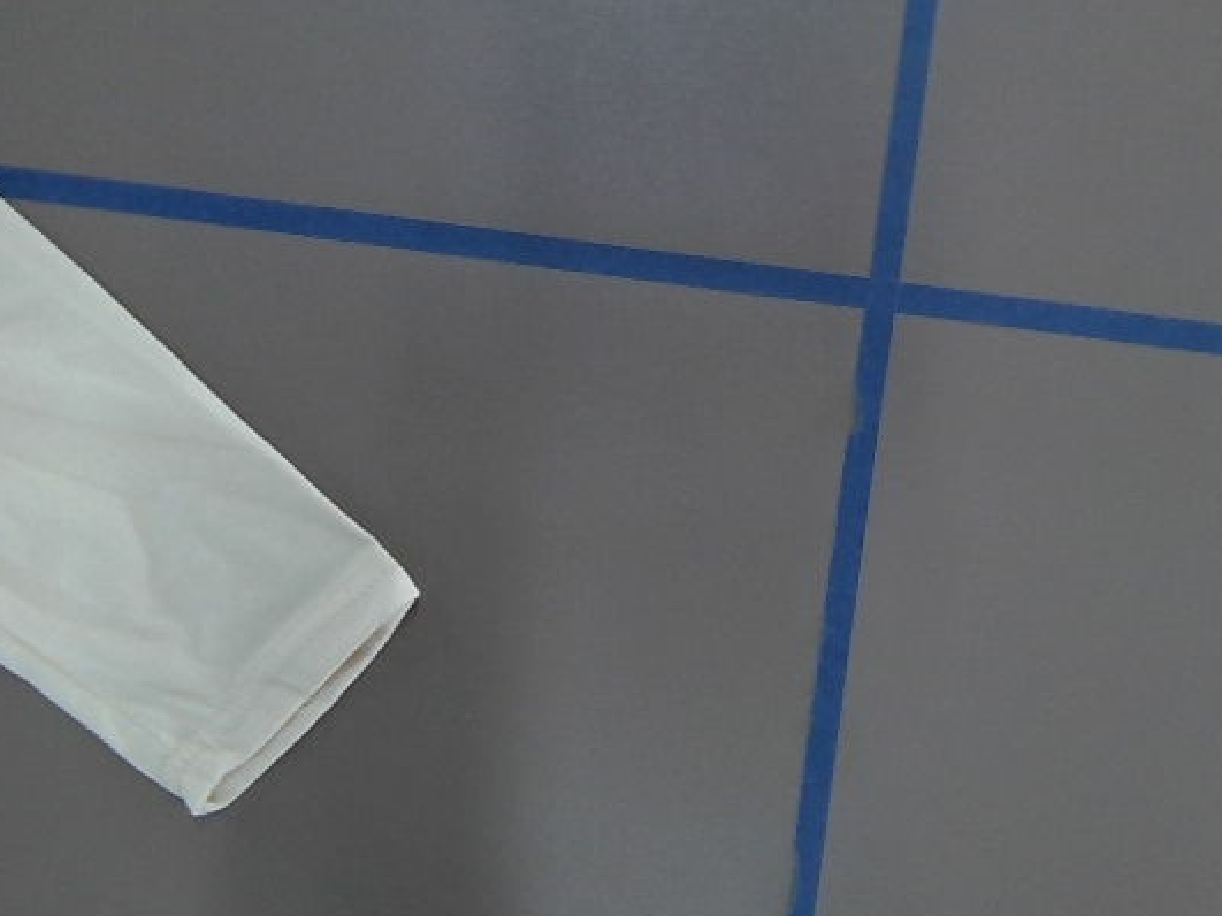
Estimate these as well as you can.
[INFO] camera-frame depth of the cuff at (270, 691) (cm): 33
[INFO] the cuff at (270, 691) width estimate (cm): 3
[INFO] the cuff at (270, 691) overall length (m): 0.10
